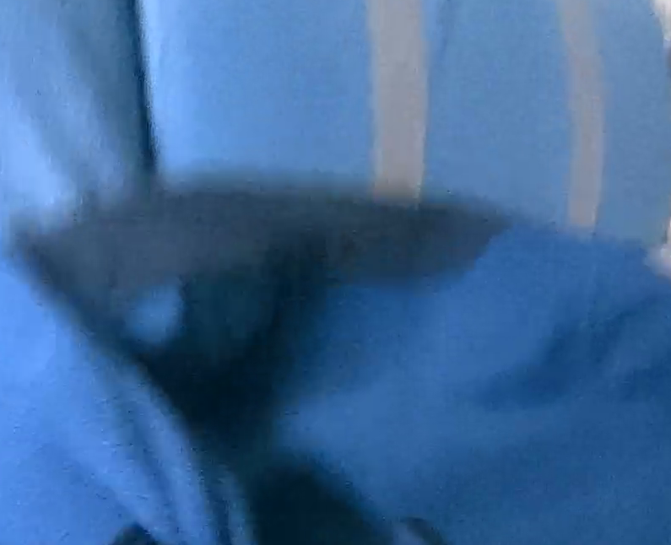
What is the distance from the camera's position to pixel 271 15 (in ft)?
1.44

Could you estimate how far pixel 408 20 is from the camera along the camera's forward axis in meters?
0.48

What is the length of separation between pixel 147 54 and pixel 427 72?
0.712 feet

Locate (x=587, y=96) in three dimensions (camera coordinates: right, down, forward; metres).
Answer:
(0.246, -0.180, 0.565)

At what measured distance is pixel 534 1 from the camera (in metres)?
0.53

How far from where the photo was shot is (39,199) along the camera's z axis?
14.51 inches

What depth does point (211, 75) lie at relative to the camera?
16.89 inches

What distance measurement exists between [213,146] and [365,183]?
118mm

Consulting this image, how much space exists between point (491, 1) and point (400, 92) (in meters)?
0.14

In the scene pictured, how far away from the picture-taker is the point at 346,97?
0.46m

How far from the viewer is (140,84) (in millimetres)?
425

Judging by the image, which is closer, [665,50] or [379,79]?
[379,79]

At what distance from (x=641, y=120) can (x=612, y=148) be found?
0.207 feet

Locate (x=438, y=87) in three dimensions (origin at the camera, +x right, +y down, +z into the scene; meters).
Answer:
(0.085, -0.153, 0.493)

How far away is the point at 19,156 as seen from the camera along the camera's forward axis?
359 mm

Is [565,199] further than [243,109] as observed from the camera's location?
Yes

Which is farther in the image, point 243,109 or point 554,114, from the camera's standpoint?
point 554,114
